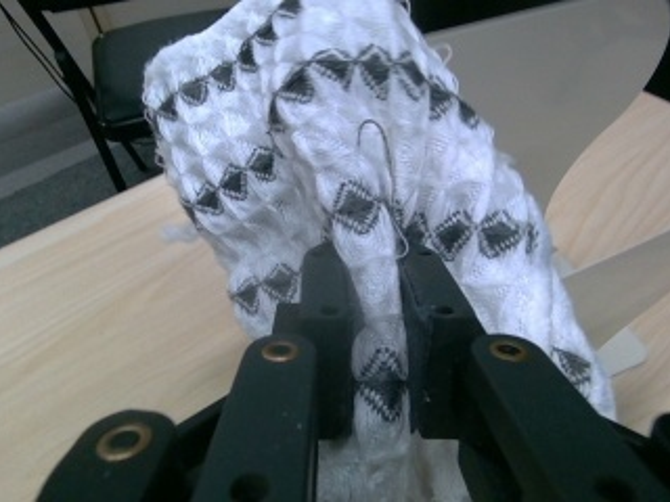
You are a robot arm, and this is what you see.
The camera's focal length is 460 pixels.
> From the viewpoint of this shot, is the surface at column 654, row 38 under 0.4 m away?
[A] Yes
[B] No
[A] Yes
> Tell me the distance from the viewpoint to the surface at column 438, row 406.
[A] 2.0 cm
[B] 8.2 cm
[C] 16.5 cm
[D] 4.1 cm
[B] 8.2 cm
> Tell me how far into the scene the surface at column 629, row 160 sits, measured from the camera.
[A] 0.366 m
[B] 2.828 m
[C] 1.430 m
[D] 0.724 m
[A] 0.366 m
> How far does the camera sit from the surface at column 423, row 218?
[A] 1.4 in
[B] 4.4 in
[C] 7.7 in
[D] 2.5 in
[B] 4.4 in
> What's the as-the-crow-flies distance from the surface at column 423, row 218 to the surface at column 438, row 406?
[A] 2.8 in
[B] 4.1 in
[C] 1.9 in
[C] 1.9 in
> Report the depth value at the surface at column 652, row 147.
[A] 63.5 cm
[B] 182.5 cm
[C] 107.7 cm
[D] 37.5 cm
[D] 37.5 cm
